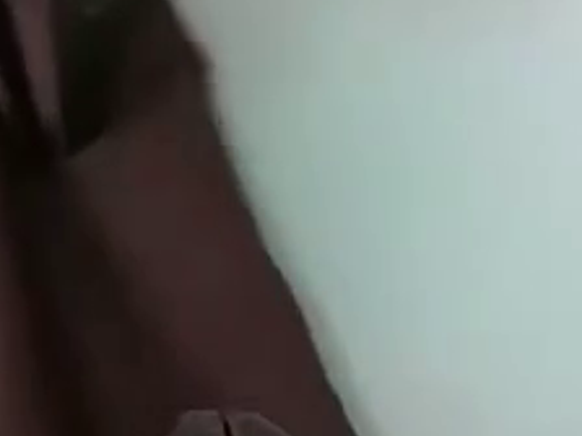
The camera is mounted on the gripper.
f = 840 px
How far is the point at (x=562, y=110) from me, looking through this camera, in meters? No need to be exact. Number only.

0.21

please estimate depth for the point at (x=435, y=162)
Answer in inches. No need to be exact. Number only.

8

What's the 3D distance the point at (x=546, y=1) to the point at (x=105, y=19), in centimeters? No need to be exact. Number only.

11

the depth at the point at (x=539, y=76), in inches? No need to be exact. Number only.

9

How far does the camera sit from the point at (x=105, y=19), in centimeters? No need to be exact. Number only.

22

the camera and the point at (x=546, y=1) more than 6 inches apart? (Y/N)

Y

